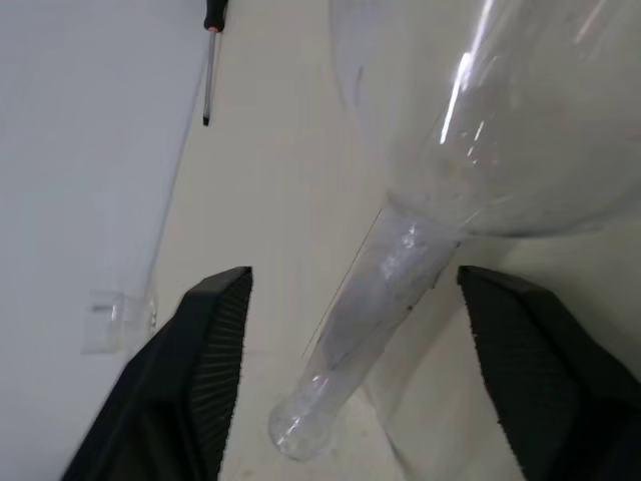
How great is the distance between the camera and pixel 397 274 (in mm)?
104

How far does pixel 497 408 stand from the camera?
79mm

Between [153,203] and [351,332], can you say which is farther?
[153,203]

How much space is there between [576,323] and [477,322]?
0.072 feet

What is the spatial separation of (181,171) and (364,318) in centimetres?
41.2

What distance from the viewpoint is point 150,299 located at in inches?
21.02

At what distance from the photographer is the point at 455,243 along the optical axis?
0.094m

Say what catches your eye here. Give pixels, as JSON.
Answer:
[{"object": "bowl", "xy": [500, 111]}]

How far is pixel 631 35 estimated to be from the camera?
8.8 centimetres

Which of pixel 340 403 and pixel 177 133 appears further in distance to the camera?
pixel 177 133

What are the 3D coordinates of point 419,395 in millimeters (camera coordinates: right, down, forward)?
(29, 43, 110)

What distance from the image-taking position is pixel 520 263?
8.9 centimetres

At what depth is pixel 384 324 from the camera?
4.38 inches

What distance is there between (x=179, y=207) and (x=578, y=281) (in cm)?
43.5

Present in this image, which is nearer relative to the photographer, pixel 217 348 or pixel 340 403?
pixel 217 348

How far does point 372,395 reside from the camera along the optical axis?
0.126 m

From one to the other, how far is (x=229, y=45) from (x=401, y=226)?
333mm

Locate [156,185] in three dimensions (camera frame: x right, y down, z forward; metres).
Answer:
(-0.208, -0.073, 0.521)
